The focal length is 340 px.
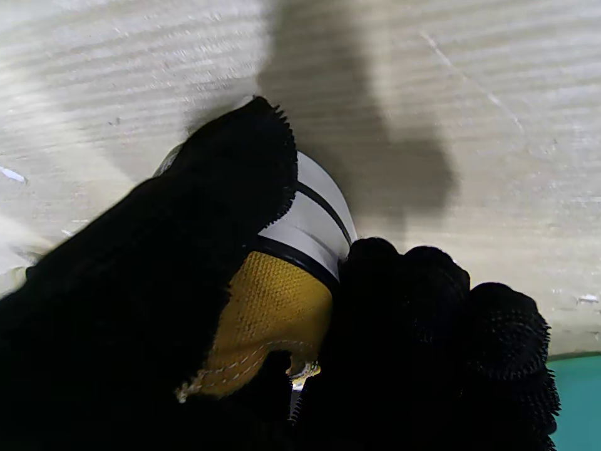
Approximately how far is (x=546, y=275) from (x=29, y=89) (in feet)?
0.694

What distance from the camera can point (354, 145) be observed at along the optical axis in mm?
103

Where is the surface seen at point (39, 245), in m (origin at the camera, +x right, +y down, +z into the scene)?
(-0.186, 0.015, 0.256)

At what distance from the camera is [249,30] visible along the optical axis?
0.256 ft

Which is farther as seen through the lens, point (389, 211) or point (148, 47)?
point (389, 211)

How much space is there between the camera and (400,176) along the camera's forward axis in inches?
4.38

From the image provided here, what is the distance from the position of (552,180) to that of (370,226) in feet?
0.216

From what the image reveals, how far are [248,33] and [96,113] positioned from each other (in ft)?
0.209

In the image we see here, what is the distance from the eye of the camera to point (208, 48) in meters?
0.084

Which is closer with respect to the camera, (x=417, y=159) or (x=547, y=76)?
(x=547, y=76)

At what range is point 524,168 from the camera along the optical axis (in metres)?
0.096

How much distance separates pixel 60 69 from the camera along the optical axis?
100 mm

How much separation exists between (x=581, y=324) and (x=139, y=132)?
25.3 centimetres

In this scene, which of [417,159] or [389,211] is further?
[389,211]

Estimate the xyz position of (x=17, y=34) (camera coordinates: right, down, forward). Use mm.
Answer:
(-71, -48, 92)

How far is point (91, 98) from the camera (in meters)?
0.108

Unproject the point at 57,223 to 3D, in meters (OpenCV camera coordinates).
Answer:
(-0.140, -0.001, 0.207)

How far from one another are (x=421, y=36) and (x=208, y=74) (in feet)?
0.172

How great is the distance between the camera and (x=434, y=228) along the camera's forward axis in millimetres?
135

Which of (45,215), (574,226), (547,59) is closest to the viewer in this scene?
(547,59)

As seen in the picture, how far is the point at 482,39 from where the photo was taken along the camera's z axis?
0.069 metres

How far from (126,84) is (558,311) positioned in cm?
23.0

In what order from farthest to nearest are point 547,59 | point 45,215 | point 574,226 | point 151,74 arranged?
1. point 45,215
2. point 574,226
3. point 151,74
4. point 547,59
